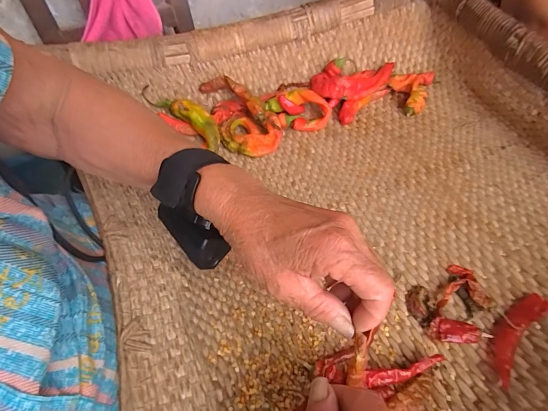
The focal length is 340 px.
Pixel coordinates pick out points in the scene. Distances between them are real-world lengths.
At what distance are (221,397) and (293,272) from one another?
137mm

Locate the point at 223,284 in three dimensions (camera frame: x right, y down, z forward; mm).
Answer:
(-49, 78, 336)

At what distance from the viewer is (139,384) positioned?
26.4 centimetres

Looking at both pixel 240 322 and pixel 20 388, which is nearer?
pixel 20 388

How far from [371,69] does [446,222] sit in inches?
11.42

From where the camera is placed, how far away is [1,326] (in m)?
0.212

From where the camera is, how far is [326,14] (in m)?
0.494

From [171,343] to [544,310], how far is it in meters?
0.337

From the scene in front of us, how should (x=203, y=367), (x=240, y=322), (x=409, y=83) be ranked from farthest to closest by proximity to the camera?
1. (x=409, y=83)
2. (x=240, y=322)
3. (x=203, y=367)

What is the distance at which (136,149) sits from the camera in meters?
0.251

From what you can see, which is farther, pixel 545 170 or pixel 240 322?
pixel 545 170

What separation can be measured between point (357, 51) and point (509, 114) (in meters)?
0.246

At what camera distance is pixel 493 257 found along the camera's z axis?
13.63 inches

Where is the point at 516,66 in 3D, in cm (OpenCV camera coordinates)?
(32.3, -18.6, 42.8)

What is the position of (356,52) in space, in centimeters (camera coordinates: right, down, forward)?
(13.2, -24.1, 52.2)

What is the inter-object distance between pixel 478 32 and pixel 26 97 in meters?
0.550

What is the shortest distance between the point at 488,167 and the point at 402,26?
0.273m

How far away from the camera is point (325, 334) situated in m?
0.302

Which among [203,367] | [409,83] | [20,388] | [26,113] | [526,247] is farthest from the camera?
[409,83]

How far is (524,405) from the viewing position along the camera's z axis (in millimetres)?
242

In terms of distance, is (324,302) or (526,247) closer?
(324,302)

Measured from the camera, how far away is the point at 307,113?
511mm

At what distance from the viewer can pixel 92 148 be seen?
26.6 centimetres
